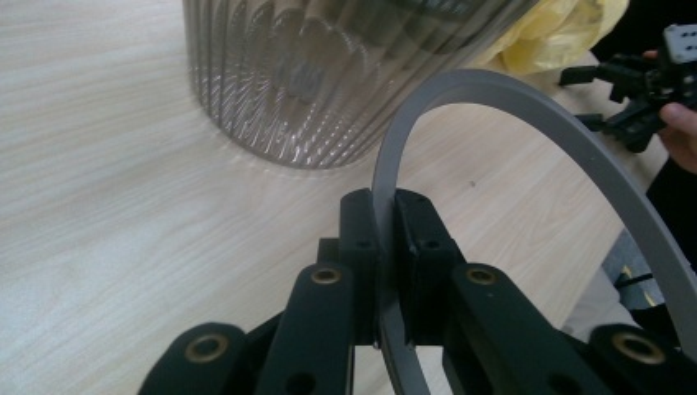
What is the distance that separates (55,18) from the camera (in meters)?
0.24

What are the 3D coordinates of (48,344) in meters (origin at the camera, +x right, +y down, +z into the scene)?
(-0.152, 0.075, 0.180)

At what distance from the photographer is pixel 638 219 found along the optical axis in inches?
7.20

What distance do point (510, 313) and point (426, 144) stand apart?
11.40 inches

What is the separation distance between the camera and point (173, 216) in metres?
0.23

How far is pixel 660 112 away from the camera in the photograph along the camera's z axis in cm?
39.6

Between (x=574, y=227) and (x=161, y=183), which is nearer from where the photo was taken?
(x=161, y=183)

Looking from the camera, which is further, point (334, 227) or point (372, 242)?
point (334, 227)

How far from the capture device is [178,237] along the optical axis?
22.2 cm

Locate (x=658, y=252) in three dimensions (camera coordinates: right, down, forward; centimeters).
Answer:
(15.4, 2.7, 17.6)

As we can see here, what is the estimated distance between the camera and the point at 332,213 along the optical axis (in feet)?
0.89

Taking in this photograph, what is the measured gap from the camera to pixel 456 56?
6.52 inches

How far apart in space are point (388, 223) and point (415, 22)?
0.08 m

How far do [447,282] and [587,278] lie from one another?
36.9cm

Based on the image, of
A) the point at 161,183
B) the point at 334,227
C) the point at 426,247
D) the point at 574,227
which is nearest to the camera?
the point at 426,247

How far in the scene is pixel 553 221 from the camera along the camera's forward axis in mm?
372

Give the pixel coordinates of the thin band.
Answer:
(554, 120)

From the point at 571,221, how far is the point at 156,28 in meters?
0.43
